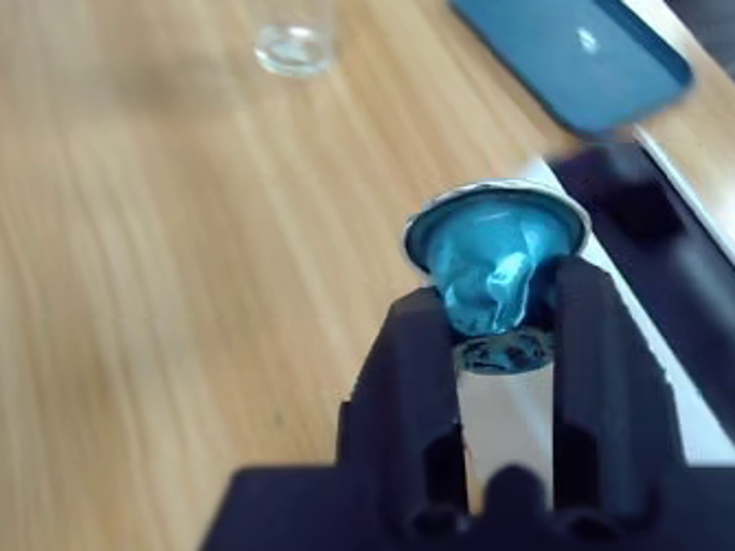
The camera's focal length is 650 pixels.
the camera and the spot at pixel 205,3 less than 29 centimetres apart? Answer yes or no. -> No
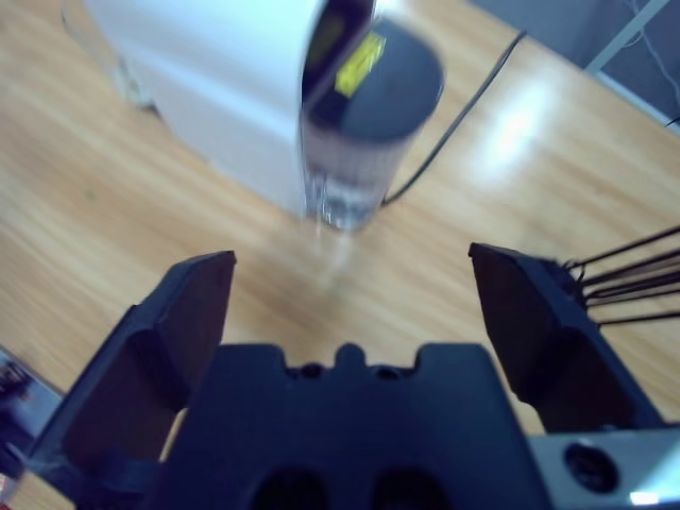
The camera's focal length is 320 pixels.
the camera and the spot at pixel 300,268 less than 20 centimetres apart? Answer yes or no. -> No
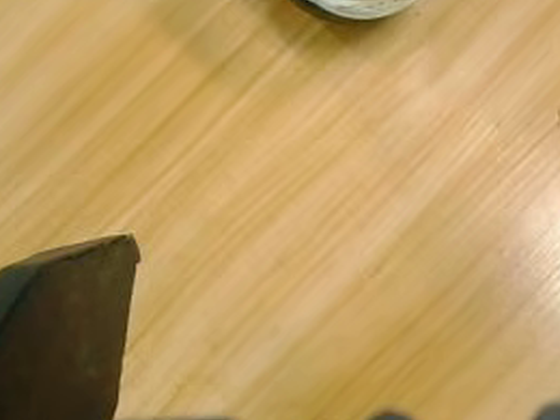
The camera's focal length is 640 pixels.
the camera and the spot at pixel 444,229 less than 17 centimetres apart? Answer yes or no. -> No
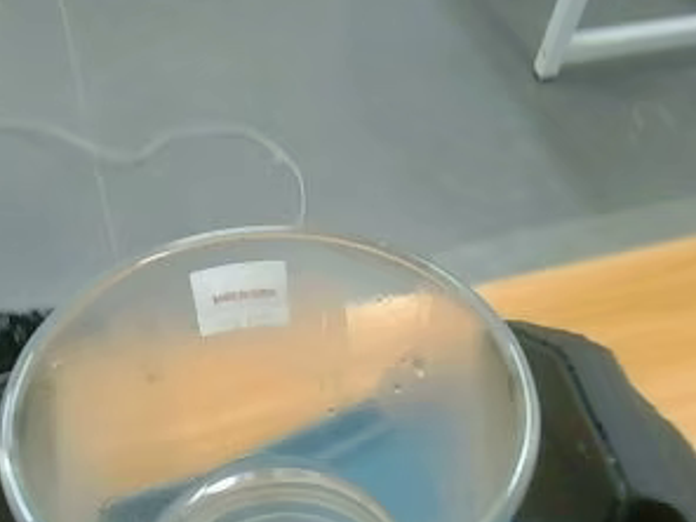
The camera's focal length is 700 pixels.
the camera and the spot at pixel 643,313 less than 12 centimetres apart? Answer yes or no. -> No
